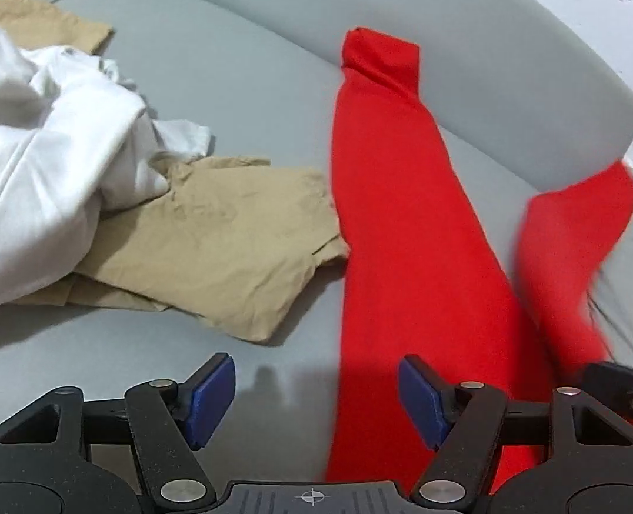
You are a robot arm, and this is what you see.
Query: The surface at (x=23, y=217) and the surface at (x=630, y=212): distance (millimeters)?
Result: 767 mm
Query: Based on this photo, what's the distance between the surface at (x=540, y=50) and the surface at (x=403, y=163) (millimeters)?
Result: 347 mm
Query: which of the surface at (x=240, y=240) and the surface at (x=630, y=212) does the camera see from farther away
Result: the surface at (x=630, y=212)
